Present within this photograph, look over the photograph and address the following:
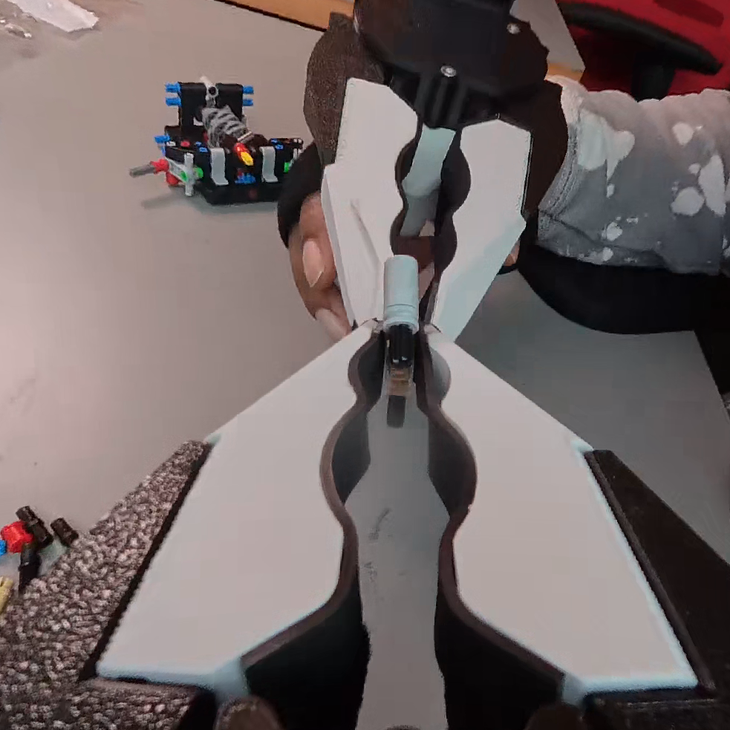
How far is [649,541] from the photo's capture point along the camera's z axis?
76mm

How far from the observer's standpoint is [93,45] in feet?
1.639

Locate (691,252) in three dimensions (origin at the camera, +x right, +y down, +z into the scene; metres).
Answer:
(0.208, -0.070, 0.368)

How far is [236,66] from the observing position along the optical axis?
0.532m

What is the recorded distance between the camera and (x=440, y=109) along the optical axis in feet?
0.718

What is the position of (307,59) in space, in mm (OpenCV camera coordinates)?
(-50, -283, 580)

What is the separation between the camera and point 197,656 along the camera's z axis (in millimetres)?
65

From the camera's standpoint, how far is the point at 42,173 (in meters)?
0.363

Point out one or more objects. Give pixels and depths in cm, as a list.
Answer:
- grey desk (38,336): 27.4 cm
- half-built brick model (223,151): 37.2 cm

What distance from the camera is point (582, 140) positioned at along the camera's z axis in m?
0.316

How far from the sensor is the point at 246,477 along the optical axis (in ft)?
0.297
